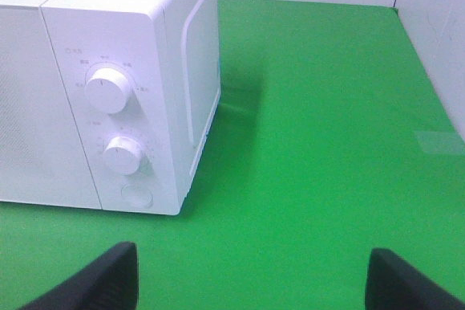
Lining up with the smooth round white knob located at (107,88) — what's the left/right and up/down move for the gripper?
1: left: 4.8 inches, then up: 0.5 inches
2: right: 4.8 inches, then up: 0.5 inches
1
Must the jaws be moved left so they line up with the smooth green table cover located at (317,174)?
1: Yes
2: No
2
How far must the jaws travel forward to reach the level of the smooth green table cover?
1: 11.3 inches
2: 16.1 inches
2
